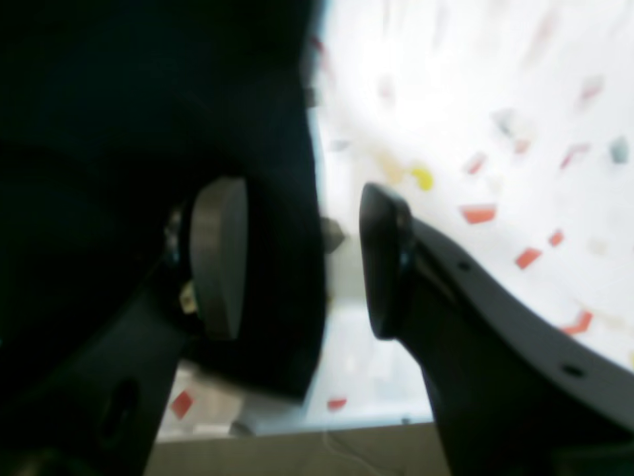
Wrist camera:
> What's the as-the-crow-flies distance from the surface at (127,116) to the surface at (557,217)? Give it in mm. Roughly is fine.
159 millimeters
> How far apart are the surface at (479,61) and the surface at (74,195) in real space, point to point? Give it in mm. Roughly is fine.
149 millimeters
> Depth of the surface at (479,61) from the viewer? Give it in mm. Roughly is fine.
130 millimeters
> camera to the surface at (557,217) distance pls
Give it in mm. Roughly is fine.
141 millimeters
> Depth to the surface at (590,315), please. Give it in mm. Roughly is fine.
148 millimeters
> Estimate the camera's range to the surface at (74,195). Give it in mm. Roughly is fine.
120 millimeters
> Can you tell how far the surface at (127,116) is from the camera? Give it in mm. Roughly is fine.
118 millimeters
